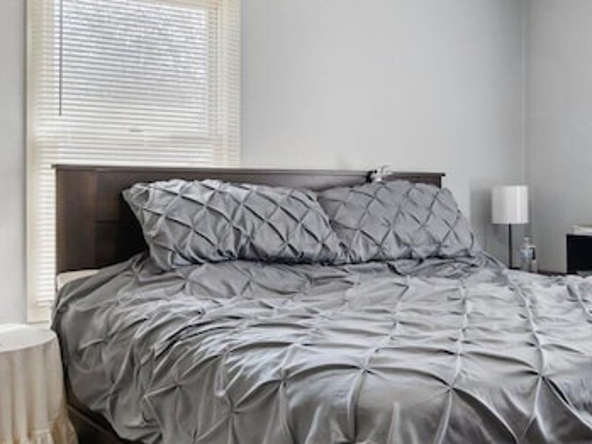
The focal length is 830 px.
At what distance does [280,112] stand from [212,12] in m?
0.57

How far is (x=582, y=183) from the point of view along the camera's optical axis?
15.2 feet

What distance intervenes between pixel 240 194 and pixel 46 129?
85 cm

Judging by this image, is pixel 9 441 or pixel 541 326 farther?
pixel 9 441

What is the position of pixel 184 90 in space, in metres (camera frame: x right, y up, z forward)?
(-0.51, 0.60, 3.85)

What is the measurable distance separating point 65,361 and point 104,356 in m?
0.41

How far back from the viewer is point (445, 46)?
4679 mm

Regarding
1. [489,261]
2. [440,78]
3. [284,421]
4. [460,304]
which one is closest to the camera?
[284,421]

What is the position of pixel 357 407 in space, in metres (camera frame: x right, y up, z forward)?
(0.12, -0.37, 1.64)

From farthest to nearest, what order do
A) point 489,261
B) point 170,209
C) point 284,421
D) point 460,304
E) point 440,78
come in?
point 440,78, point 489,261, point 170,209, point 460,304, point 284,421

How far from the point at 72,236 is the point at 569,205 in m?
2.81

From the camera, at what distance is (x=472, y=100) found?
480cm

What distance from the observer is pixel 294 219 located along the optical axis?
338 cm

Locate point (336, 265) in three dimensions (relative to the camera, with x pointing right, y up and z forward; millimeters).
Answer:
(169, -177, 3406)

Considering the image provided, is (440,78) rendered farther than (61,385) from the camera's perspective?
Yes

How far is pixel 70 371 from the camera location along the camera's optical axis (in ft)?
9.88

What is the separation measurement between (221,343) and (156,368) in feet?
0.89

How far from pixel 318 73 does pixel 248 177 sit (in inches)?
29.8

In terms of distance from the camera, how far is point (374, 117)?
4.42 metres

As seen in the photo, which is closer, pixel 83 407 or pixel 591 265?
pixel 83 407

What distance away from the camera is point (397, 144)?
4.52 meters

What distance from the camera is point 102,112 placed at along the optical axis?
3.66 m

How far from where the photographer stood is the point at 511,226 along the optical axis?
4939 mm
